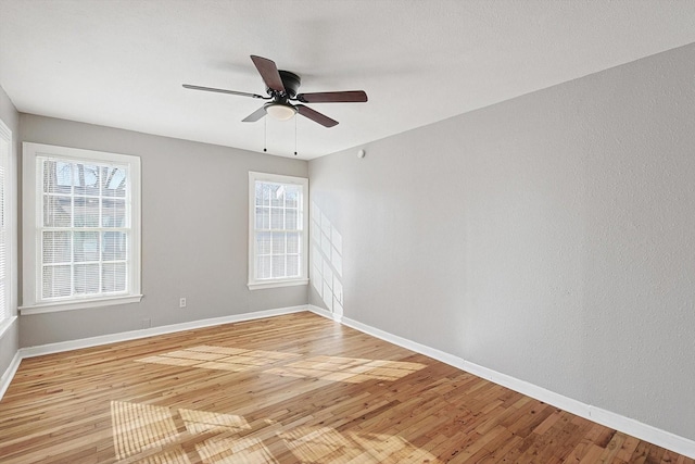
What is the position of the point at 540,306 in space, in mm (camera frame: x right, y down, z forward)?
(1630, 633, 2816)

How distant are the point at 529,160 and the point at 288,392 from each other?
2.90m

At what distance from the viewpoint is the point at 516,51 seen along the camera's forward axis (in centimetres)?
228

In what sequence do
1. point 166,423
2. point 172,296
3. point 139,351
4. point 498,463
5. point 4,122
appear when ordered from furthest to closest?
point 172,296 → point 139,351 → point 4,122 → point 166,423 → point 498,463

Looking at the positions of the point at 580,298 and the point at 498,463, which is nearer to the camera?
the point at 498,463

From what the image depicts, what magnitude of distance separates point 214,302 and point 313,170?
2.63 metres

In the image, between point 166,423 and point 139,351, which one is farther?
point 139,351

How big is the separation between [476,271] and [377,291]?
1524 millimetres

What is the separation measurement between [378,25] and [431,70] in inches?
27.9

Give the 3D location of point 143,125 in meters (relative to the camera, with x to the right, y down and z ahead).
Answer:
(-2.43, -1.27, 3.97)

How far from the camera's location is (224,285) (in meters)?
4.94

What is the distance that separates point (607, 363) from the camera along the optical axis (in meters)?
2.44

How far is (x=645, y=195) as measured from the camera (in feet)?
7.47

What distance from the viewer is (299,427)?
2.38 metres

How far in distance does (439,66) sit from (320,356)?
3.05 m

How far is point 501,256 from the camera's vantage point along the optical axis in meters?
3.10

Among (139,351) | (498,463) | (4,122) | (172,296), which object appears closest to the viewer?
(498,463)

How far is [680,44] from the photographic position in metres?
2.12

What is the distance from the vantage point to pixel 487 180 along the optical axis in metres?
3.21

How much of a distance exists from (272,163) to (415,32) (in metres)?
3.71

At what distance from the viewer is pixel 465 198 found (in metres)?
3.40

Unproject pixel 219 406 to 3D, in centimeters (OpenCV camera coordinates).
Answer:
(-101, 138, 263)

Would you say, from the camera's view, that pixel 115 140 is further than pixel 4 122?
Yes
